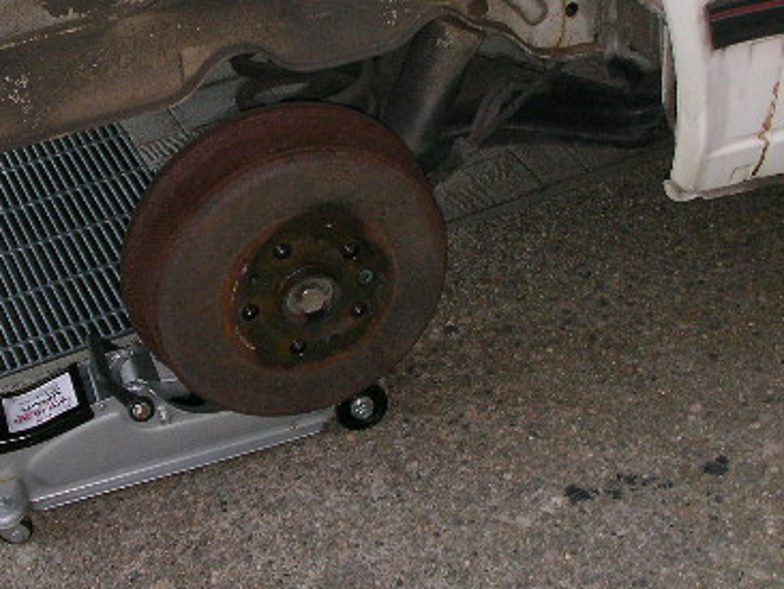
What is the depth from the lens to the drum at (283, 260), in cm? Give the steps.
Edges: (121, 260), (447, 260)
Actual size parallel to the image plane ≈ 30.4 cm
Size in pixels = 447 − 121 = 326 px
Focal length ≈ 1500 px
Distance from the camera = focal length × actual size / size in pixels = 1500 × 30.4 / 326 = 139.9 cm
